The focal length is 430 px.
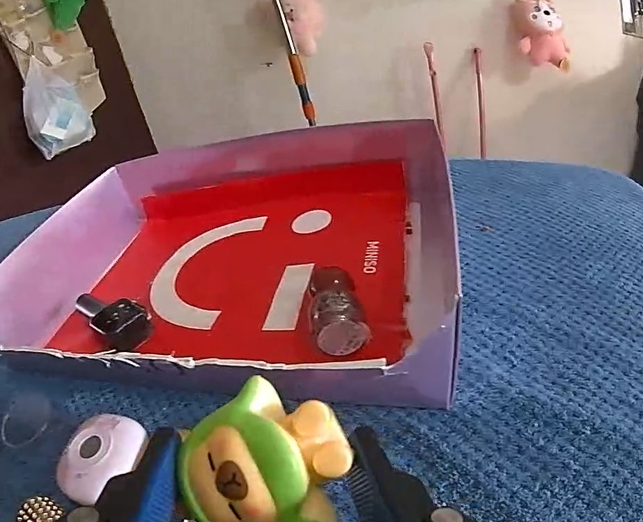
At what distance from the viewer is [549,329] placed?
217 millimetres

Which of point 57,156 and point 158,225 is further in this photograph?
point 57,156

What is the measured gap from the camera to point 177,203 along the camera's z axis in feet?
1.30

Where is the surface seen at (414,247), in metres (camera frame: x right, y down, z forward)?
(0.065, -0.010, 0.294)

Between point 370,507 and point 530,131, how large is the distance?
1.48 m

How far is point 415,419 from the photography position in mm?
186

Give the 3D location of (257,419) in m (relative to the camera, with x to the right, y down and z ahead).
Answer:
(-0.015, 0.039, 0.098)

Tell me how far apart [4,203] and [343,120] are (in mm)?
1078

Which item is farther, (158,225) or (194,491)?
(158,225)

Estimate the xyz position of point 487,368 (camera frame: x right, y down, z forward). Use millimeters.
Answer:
(86, 52, 203)

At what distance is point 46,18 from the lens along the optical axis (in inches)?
36.95

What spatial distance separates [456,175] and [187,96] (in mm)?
1332

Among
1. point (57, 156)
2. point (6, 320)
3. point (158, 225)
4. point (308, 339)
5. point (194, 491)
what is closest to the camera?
point (194, 491)

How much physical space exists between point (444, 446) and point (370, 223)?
0.19 metres

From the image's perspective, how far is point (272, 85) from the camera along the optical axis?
1.39 m

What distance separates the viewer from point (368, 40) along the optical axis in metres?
1.24

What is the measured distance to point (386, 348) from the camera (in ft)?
0.74

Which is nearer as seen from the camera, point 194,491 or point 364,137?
point 194,491

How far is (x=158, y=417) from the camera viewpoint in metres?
0.21

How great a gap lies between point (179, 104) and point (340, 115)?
1.964ft

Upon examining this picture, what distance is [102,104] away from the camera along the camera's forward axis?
1276 mm

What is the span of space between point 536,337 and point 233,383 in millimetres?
166

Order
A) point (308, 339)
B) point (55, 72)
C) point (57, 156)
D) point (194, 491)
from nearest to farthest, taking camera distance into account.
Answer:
point (194, 491) < point (308, 339) < point (55, 72) < point (57, 156)
